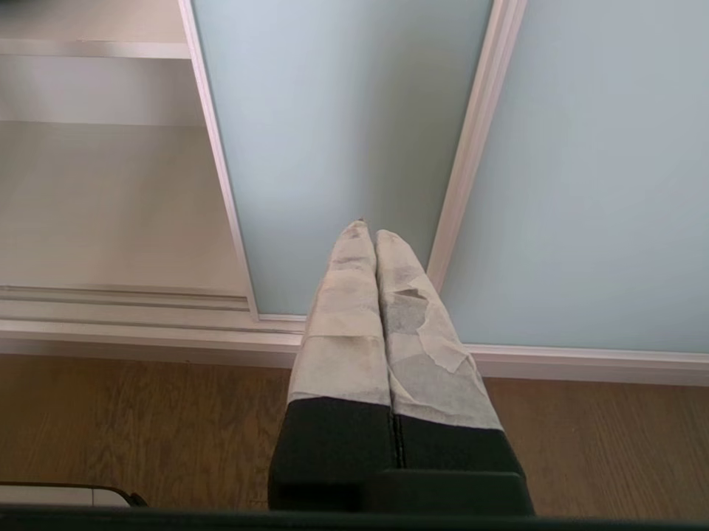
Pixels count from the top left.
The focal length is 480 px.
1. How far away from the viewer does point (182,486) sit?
29.0 in
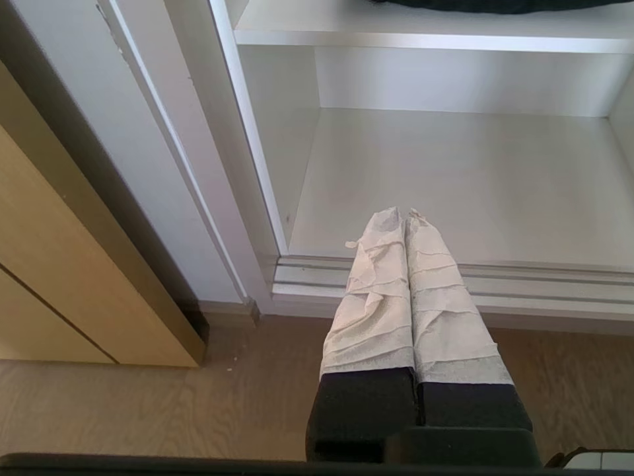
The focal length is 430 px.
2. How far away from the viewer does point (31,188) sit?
18.3 in
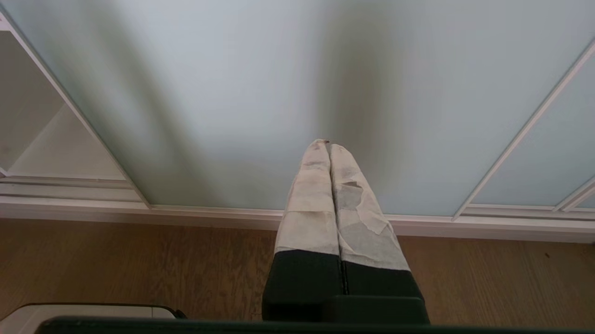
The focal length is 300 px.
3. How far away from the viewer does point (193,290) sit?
30.5 in
